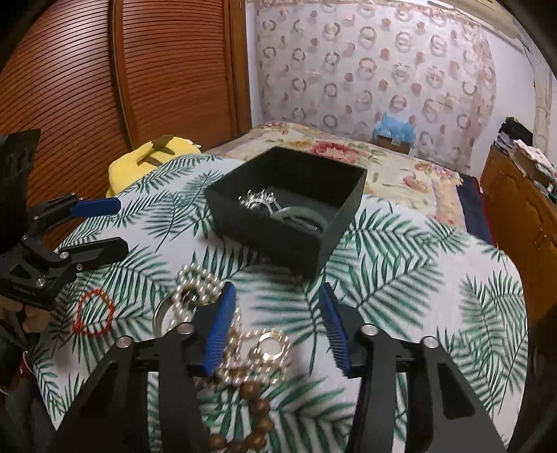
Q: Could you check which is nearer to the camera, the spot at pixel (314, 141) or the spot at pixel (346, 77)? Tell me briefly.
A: The spot at pixel (314, 141), it seems.
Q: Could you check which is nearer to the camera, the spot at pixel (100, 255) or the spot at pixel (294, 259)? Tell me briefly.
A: The spot at pixel (100, 255), it seems.
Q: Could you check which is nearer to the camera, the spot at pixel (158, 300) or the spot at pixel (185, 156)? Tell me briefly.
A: The spot at pixel (158, 300), it seems.
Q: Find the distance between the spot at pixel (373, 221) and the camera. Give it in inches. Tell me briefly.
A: Depth: 9.4 inches.
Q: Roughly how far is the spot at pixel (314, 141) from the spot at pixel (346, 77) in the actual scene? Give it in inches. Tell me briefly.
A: Close to 38.4 inches.
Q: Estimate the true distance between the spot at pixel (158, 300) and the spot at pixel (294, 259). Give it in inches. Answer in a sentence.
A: I'd say 5.3 inches.
